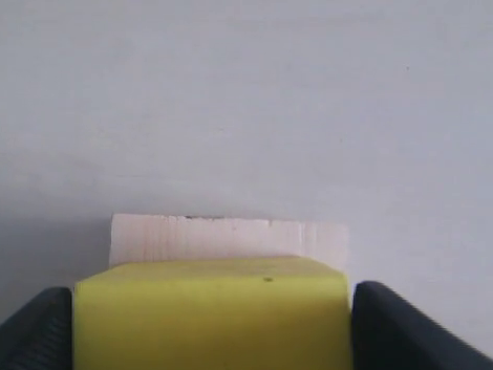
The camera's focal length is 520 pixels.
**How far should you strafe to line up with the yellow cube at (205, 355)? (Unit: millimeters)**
Left 2 mm

